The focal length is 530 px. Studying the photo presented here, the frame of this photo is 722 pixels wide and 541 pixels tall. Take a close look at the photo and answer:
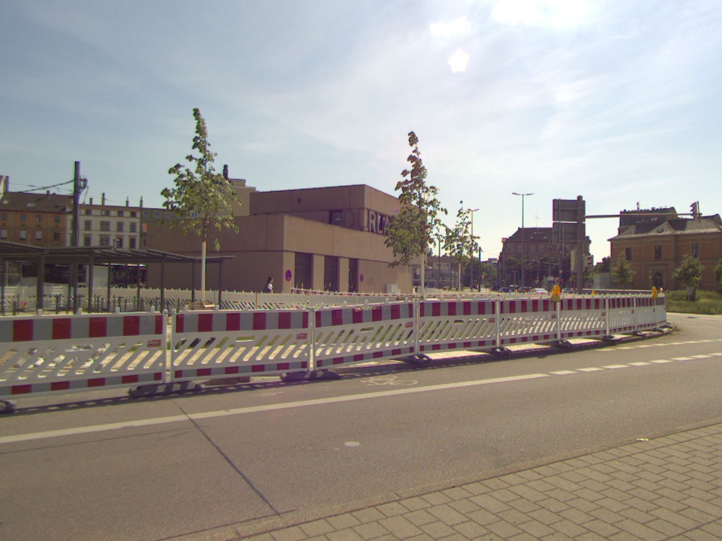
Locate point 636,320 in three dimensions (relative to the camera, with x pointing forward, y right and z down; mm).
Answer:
(15274, 8036, 1405)

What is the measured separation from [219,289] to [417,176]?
11.0 meters

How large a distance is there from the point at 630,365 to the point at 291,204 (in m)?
29.2

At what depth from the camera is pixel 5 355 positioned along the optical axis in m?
10.2

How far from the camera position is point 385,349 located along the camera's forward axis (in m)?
9.25

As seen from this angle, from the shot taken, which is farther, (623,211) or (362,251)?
(362,251)

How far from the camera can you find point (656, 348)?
1109 centimetres

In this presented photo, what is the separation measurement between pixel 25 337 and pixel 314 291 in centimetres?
1617

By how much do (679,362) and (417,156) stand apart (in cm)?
935

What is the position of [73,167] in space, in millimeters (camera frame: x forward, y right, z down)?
(25882, -14150, -4863)

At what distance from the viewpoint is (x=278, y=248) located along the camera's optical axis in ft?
83.7

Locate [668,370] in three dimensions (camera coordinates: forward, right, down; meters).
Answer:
(8.48, 4.97, 1.56)

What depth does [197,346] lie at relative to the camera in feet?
37.7

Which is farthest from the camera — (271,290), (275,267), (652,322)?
(275,267)

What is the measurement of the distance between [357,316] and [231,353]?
2678 mm

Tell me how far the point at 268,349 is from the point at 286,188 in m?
26.6

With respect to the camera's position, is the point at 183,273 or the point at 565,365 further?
the point at 183,273

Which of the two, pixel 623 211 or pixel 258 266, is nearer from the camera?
pixel 258 266

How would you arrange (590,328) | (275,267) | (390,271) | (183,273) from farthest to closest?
(390,271), (183,273), (275,267), (590,328)

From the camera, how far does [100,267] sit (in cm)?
2611

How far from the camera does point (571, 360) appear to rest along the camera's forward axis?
9.71 meters

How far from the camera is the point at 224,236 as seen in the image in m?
26.9

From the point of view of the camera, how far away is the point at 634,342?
41.0 feet
